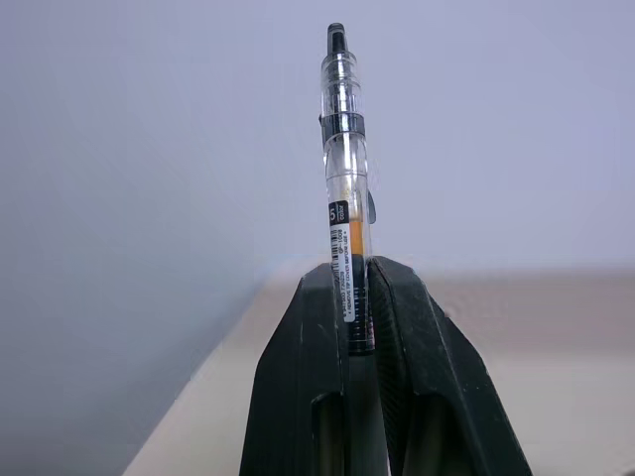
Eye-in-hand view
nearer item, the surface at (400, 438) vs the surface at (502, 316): the surface at (400, 438)
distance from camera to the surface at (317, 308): 7.4 cm
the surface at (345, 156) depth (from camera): 10.7 cm
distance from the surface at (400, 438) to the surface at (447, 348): 1.7 cm
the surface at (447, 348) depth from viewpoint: 6.5 cm
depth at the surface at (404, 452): 6.3 cm
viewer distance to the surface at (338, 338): 6.8 cm
